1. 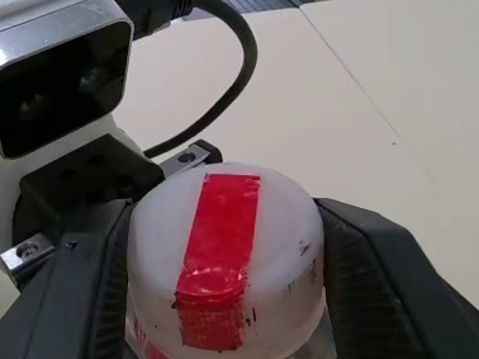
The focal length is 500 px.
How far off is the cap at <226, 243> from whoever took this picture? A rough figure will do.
about 9 cm
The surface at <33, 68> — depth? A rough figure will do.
about 11 cm
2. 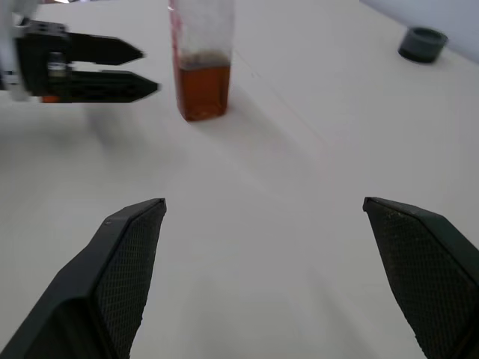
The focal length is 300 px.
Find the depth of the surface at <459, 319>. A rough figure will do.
about 6 cm
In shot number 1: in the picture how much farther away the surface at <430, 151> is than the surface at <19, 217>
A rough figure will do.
about 27 cm
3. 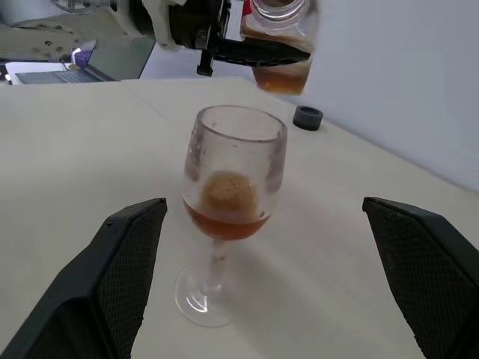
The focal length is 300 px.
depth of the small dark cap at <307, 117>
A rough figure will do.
about 65 cm
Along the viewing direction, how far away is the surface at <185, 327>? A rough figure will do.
about 25 cm
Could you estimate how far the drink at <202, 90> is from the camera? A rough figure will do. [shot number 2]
about 33 cm
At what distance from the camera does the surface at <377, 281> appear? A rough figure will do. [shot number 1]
about 7 cm
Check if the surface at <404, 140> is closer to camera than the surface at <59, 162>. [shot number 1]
no
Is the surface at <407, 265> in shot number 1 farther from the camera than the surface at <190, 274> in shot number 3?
no
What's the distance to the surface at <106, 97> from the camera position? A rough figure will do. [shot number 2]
about 26 cm
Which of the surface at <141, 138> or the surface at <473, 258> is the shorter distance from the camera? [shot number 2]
the surface at <473, 258>
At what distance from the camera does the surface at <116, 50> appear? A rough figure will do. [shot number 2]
about 31 cm
